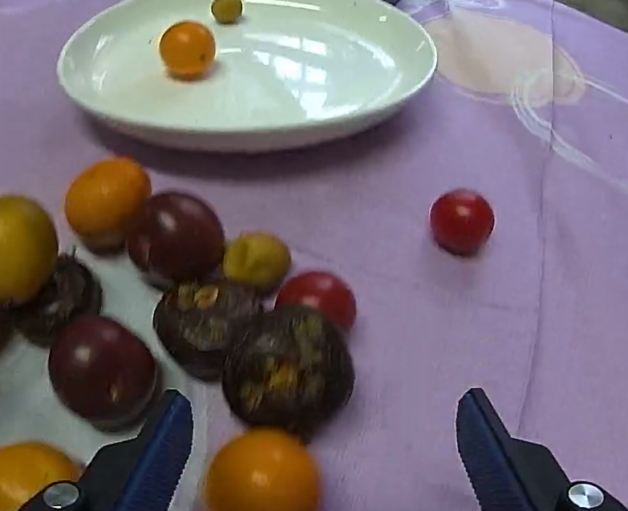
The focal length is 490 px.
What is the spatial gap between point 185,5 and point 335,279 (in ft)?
1.030

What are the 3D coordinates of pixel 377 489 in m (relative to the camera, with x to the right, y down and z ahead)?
(0.022, 0.080, 0.155)

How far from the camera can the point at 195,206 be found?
19.4cm

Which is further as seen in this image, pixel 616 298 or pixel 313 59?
pixel 313 59

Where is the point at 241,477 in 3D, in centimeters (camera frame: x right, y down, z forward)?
(-2.1, 6.3, 12.9)

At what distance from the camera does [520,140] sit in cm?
29.3

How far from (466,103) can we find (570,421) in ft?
0.755

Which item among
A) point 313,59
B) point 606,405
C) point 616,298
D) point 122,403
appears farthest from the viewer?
point 313,59

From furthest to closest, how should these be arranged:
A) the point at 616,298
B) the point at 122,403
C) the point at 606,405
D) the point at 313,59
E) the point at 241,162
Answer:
1. the point at 313,59
2. the point at 241,162
3. the point at 616,298
4. the point at 606,405
5. the point at 122,403

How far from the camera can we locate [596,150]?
0.957ft

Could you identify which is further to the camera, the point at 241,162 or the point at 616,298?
the point at 241,162

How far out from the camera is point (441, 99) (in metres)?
0.325

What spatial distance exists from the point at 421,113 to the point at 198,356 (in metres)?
0.222

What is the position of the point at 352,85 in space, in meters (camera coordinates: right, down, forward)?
(0.025, -0.114, 0.317)

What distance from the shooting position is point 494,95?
32.9 centimetres

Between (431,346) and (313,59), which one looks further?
(313,59)

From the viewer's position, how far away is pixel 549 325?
0.204m

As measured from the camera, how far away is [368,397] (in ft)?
0.592

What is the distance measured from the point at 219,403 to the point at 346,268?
84 mm

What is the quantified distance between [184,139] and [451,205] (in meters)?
0.133

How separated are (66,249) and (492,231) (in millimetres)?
204

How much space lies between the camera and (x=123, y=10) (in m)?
0.343

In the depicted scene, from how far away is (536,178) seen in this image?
0.270 meters
